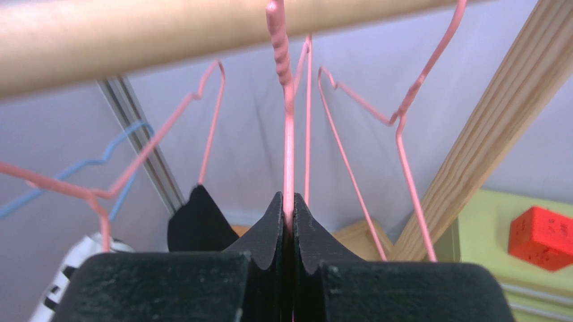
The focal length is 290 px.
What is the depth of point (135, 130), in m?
0.518
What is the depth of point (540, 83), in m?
0.235
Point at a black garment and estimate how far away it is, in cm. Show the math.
Location: (198, 225)
Edges: (168, 246), (220, 210)
Apparent size = √((220 - 168)² + (246 - 210)²) = 63 px
Real size ≈ 6.1 cm
Distance = focal length × real size / apparent size = 290 × 6.1 / 63 = 28.1 cm
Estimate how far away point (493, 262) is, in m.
0.426
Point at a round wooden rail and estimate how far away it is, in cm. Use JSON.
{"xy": [168, 33], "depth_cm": 9.4}
